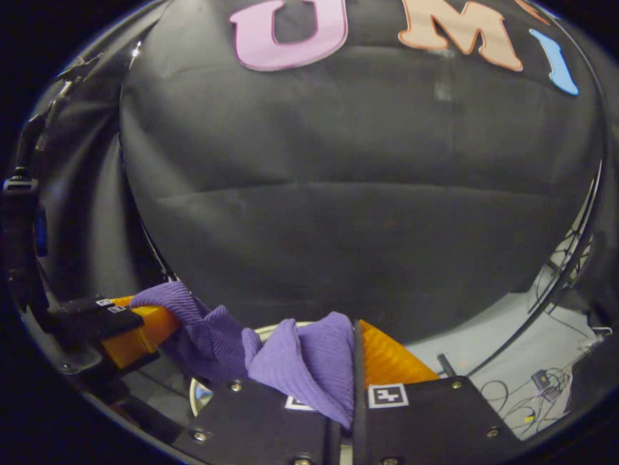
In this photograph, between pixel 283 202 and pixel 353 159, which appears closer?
pixel 353 159

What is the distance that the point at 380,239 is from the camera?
19.29 inches

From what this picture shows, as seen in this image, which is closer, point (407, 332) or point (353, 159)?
point (353, 159)

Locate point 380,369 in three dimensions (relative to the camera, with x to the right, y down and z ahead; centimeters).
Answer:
(2.9, 7.1, 8.3)

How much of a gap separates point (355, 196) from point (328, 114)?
0.195 m

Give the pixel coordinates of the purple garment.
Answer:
(307, 361)

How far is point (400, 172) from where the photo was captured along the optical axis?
0.413 meters

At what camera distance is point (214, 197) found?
1.581 ft

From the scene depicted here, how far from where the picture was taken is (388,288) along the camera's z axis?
0.560 metres

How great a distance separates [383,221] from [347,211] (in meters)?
0.081

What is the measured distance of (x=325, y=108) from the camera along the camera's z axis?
37.7 cm

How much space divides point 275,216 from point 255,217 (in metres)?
0.046

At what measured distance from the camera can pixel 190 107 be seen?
1.283 feet

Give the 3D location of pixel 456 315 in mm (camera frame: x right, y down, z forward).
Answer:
(501, 336, 628)

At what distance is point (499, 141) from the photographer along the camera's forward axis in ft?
1.091

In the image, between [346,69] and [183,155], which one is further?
[183,155]

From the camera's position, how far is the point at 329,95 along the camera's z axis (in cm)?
36.5

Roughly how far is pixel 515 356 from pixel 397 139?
44.90 inches
